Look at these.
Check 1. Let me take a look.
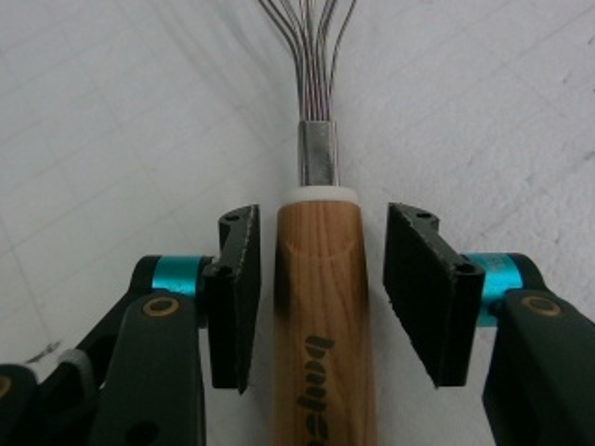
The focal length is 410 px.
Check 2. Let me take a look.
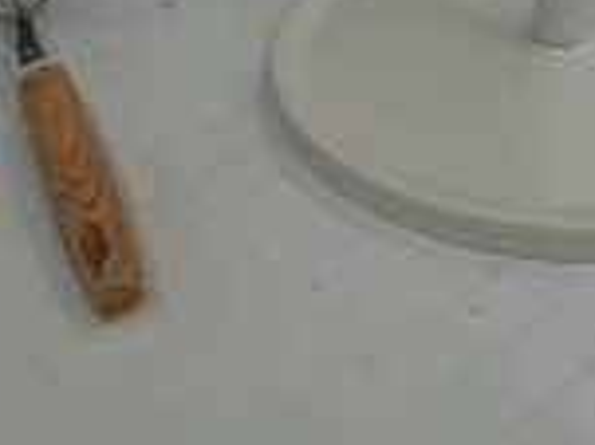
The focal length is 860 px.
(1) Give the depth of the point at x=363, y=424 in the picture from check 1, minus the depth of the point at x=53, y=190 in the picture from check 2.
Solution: -19.3 centimeters.
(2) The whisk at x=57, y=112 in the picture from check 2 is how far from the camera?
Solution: ~29.1 centimeters.
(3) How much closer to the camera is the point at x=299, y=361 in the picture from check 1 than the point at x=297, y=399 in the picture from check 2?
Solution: 14.0 centimeters.
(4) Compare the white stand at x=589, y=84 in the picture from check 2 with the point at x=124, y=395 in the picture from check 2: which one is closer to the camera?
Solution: The point at x=124, y=395 in the picture from check 2.
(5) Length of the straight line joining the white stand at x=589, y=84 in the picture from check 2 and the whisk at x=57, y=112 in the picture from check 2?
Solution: ~17.7 centimeters.
